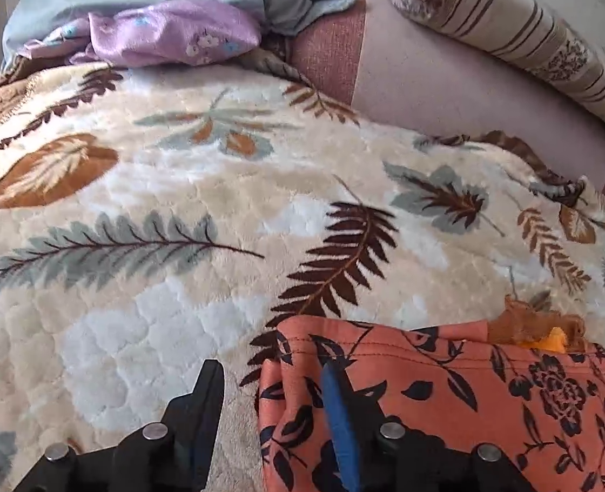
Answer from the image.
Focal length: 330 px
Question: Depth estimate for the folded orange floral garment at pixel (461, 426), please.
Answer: 0.152 m

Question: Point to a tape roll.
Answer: not in view

